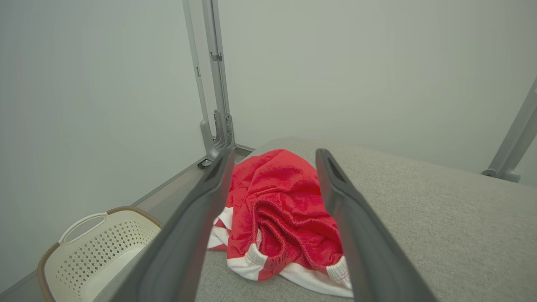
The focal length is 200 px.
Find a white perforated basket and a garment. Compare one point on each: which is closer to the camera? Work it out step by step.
White perforated basket: at (82, 261), depth ≈ 52.1 cm
Garment: at (275, 227), depth ≈ 22.3 cm
Comparison: 22.3 < 52.1
Closer: garment
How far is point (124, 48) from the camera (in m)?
0.573
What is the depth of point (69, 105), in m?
0.492
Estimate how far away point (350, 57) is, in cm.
63.9
